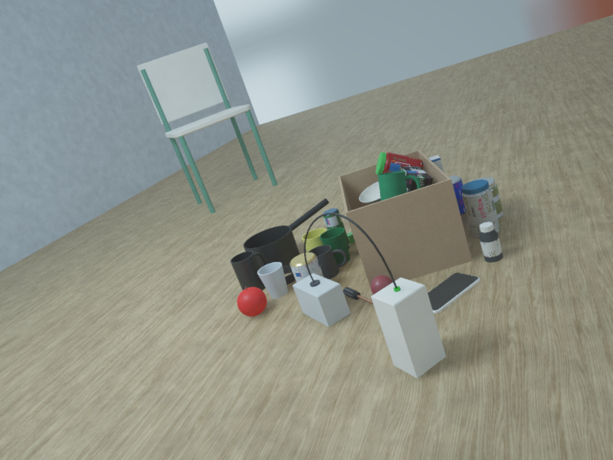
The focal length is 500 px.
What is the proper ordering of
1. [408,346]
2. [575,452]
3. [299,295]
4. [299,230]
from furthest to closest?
[299,230] → [299,295] → [408,346] → [575,452]

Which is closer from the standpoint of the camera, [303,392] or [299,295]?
[303,392]

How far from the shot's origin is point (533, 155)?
1809 mm

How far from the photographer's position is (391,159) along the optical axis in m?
1.44

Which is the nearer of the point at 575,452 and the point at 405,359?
the point at 575,452

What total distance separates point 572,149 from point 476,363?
1.17 m

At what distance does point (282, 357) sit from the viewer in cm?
112.3

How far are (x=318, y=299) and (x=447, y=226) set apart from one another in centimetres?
36.3

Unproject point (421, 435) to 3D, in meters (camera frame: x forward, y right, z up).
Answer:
(0.781, 0.181, -0.321)

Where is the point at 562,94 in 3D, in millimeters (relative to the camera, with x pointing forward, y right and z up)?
(2500, 1282, 678)

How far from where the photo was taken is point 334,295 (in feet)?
3.84

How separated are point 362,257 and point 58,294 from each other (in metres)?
1.61

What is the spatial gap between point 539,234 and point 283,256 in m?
0.75

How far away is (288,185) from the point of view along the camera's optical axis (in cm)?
267.3

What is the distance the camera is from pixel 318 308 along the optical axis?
3.862 feet

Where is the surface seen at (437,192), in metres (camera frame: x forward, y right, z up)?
(1.182, 0.310, 0.090)

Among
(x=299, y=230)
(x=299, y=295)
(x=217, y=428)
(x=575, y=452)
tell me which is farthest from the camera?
(x=299, y=230)

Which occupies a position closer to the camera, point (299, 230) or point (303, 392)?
point (303, 392)

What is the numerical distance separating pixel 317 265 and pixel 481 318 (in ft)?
1.51

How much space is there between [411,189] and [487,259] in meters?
0.27

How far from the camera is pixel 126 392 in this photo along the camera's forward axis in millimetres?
1217

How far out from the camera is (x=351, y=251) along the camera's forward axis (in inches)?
61.30

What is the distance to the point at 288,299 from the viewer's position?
1390mm
